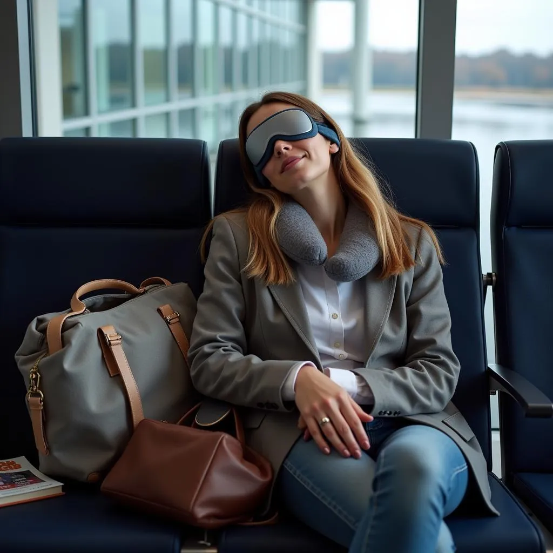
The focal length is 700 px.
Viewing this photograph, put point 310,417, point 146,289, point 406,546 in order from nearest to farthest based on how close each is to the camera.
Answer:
point 406,546, point 310,417, point 146,289

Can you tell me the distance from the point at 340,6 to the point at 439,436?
10955 millimetres

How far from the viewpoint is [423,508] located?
114cm

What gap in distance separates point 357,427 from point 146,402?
455mm

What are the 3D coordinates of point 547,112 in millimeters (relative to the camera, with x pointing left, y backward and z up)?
(-947, -2439, 572)

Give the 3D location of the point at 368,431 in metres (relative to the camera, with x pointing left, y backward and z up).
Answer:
(-0.19, -1.42, -0.31)

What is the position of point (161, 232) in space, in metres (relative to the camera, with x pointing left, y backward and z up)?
(0.29, -1.75, 0.11)

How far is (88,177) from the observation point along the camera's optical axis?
174cm

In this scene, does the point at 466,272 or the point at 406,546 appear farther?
the point at 466,272

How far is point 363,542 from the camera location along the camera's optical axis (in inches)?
45.0

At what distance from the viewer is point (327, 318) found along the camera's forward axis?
152 centimetres

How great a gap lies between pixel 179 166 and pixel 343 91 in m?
12.6

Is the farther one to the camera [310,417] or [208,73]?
[208,73]

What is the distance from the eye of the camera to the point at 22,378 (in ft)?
5.44

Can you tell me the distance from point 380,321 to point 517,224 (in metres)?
0.48

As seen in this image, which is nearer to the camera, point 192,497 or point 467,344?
point 192,497

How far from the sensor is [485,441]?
162 centimetres

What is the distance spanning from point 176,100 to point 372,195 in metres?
4.32

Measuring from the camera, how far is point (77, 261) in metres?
1.73

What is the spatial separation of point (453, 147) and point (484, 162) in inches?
22.2

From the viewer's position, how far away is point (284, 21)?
461 inches

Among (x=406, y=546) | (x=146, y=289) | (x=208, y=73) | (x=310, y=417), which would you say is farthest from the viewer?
(x=208, y=73)

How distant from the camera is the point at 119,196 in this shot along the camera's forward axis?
1.74m
